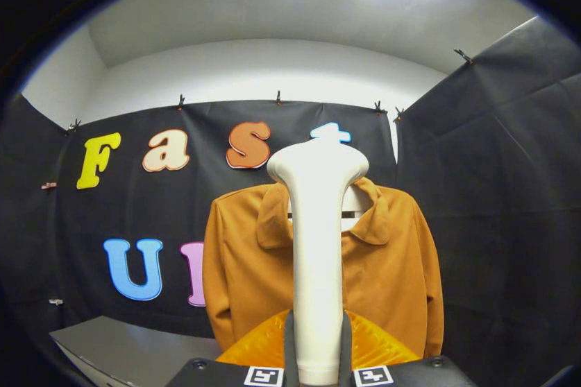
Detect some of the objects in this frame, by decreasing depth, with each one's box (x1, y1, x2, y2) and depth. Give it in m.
- orange letter S: [226, 121, 271, 169], 0.957 m
- pink letter: [180, 241, 205, 307], 0.807 m
- orange-brown collared shirt: [203, 178, 444, 358], 0.387 m

